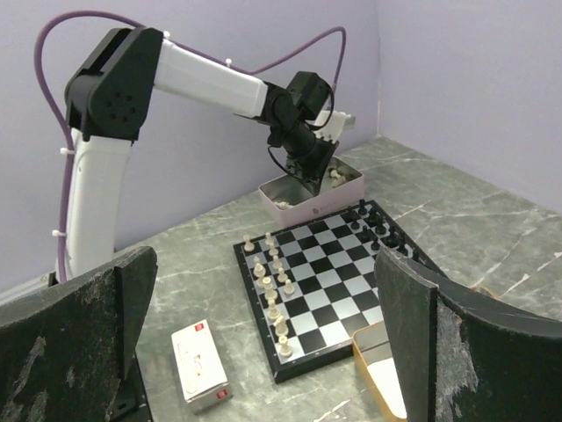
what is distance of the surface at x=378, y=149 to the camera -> 92.4 cm
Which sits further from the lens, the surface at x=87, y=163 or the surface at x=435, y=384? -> The surface at x=87, y=163
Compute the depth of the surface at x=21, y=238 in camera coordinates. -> 70.0 cm
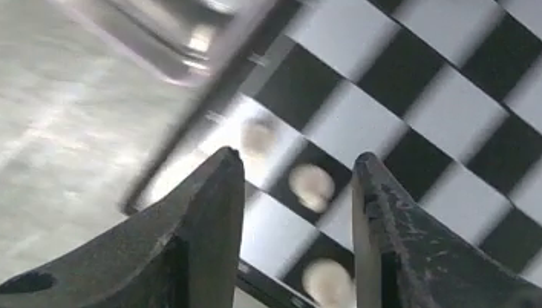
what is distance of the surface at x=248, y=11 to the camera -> 28.6 cm
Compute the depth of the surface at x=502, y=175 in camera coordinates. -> 29.5 cm
